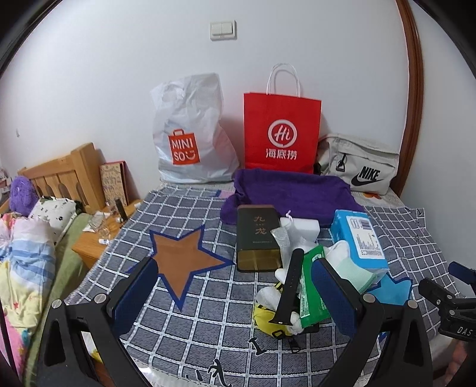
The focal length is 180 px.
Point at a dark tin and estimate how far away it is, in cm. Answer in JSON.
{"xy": [258, 238], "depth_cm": 28.7}
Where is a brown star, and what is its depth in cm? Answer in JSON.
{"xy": [184, 256], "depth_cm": 32.6}
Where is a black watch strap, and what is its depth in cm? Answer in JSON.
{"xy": [290, 286], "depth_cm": 23.5}
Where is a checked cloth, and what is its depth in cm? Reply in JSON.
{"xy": [208, 321], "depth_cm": 22.6}
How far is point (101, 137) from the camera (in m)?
0.635
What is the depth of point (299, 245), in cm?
29.6
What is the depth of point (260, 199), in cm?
47.2
